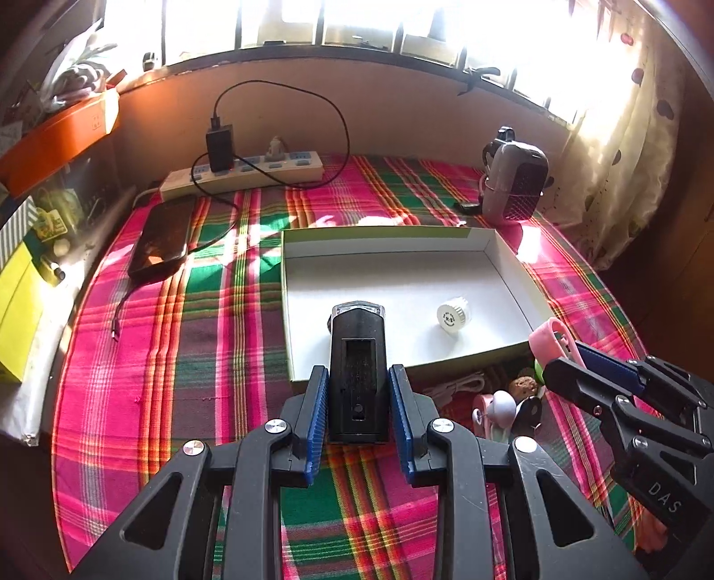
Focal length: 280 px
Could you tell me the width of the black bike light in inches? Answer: 0.9
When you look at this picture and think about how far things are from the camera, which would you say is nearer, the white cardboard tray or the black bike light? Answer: black bike light
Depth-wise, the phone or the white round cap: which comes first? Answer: white round cap
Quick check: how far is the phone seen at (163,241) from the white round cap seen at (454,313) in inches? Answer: 12.3
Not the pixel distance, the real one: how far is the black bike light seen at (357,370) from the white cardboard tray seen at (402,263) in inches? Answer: 7.3
